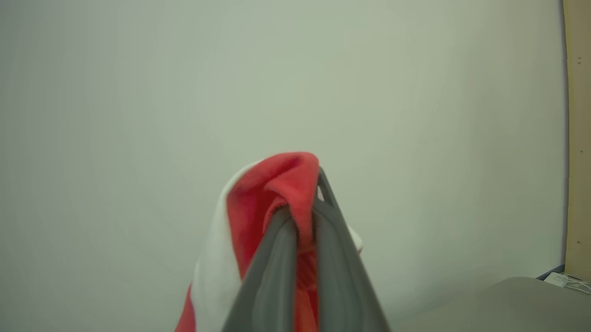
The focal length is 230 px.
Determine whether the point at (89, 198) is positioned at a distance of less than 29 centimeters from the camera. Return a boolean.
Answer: false
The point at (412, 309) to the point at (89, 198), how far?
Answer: 110.3 centimeters
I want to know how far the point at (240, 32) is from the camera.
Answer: 63.3 centimeters
